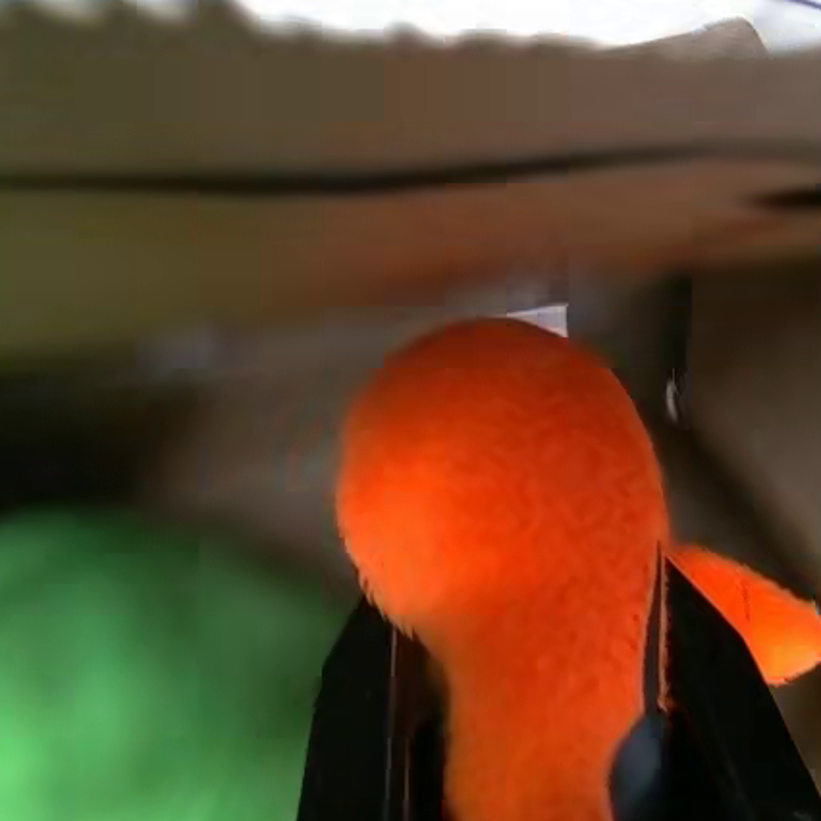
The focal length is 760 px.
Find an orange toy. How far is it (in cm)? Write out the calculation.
Location: (503, 513)
Endpoints: (356, 401), (633, 722)
Size in the image = √((633 - 356)² + (722 - 401)²) = 424 px
Real size ≈ 4.5 cm
Distance = focal length · real size / size in the image = 760 · 4.5 / 424 = 8.1 cm
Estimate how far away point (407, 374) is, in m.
0.085
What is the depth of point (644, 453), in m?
0.085
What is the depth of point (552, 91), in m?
0.081
